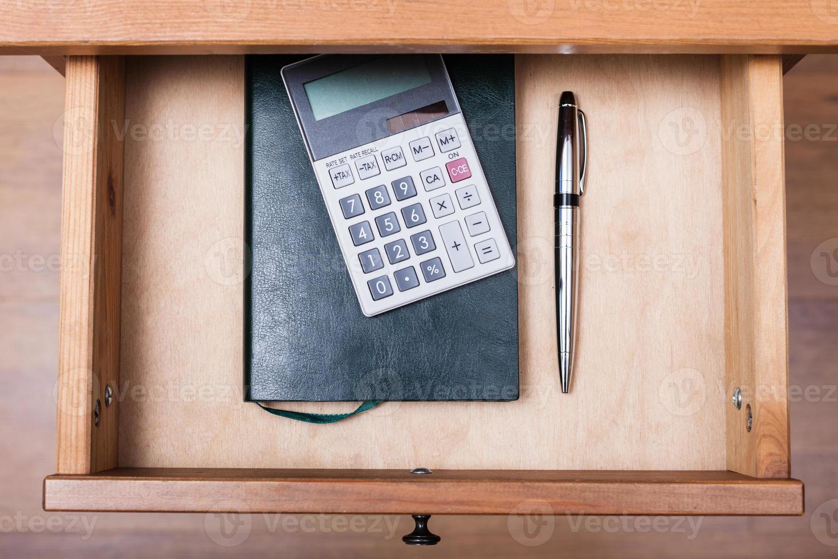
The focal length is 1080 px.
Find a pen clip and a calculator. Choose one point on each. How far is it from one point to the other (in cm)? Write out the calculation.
Pen clip: at (583, 153), depth ≈ 50.1 cm
Calculator: at (397, 175), depth ≈ 49.2 cm
Offset in the image plane ≈ 8.7 cm
Depth offset = 50.1 − 49.2 = 0.9 cm
Total distance = √(offset in the image plane² + depth offset²) = √(8.7² + 0.9²) = 8.7 cm
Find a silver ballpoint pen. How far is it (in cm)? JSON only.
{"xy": [568, 227], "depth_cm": 49.3}
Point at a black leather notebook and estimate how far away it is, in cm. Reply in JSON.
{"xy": [319, 283], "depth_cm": 49.3}
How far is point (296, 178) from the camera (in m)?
0.50
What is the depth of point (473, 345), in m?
0.49
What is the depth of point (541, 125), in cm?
50.7
